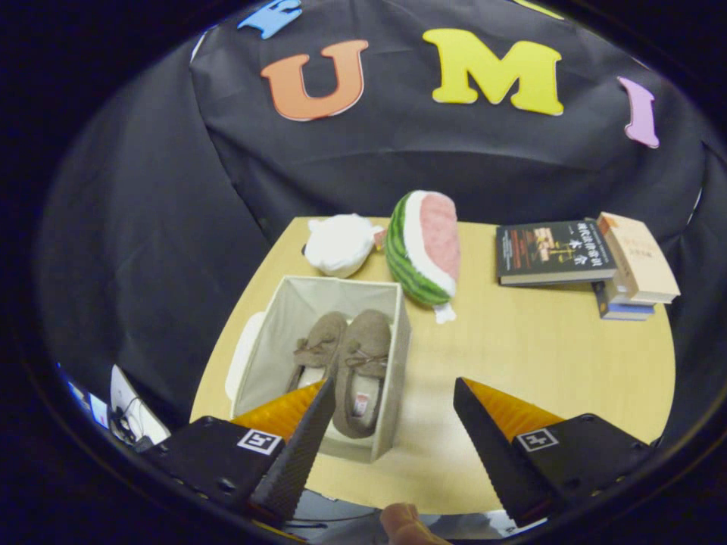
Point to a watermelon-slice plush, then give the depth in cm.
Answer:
(425, 246), 41.0 cm

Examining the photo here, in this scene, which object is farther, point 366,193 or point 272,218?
point 272,218

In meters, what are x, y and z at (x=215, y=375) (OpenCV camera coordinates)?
(-0.352, 0.262, 0.431)

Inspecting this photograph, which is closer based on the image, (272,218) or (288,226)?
(288,226)

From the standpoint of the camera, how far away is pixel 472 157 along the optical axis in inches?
21.76

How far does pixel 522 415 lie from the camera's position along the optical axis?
2.98 inches

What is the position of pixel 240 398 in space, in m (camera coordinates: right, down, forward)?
(-0.178, 0.192, 0.259)

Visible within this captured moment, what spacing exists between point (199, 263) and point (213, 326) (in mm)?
301

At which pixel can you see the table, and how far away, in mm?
(553, 362), 311 mm

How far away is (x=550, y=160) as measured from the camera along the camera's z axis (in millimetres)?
463

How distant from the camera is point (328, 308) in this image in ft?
1.367

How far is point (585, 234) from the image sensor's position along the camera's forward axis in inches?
14.43

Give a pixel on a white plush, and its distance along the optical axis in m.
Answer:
(340,244), 0.509 m

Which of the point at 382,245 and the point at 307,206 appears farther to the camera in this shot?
the point at 307,206

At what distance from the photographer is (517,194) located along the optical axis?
0.591m

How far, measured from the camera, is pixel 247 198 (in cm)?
85.9

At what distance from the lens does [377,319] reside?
0.361 meters

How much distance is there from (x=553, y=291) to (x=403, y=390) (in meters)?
0.398

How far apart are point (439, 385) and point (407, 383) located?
0.182 feet

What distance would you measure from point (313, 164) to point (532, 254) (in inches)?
26.95

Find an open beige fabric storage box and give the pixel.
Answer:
[394,356]
